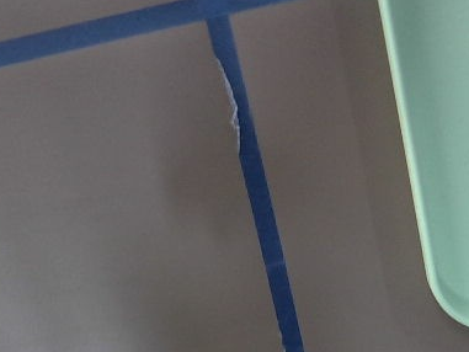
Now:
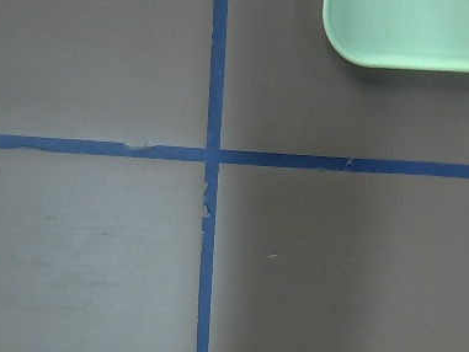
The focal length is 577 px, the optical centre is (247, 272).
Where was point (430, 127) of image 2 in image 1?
out of view
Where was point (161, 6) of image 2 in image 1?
[208, 328]
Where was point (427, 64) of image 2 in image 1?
out of view
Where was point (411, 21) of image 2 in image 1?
out of view
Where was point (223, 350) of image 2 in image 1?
out of view
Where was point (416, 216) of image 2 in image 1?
out of view
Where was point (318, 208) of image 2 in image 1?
out of view
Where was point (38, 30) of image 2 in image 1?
out of view
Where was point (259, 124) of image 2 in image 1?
out of view
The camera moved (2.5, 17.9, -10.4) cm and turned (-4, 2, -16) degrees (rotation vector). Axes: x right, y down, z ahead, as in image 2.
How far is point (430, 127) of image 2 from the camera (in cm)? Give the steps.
In image 1: out of view, so can't triangulate
Estimated depth ≈ 41.5 cm
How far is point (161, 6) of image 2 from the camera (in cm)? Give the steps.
In image 1: (208, 328)
Lens distortion: small
Corrected for the turn = (208, 328) rotated by (4, -2, 16) degrees = (180, 272)
Shift in y = 272 - 6 = 266 px
Pixels from centre = 272 - 272 = 0 px
Depth = (focal length × move down - pixels from centre × move ahead) / shift = (577 × 17.9 - 0 × (-10.4)) / 266 = (10328.3 - 0) / 266 = 10328.3 / 266 = 38.8 cm
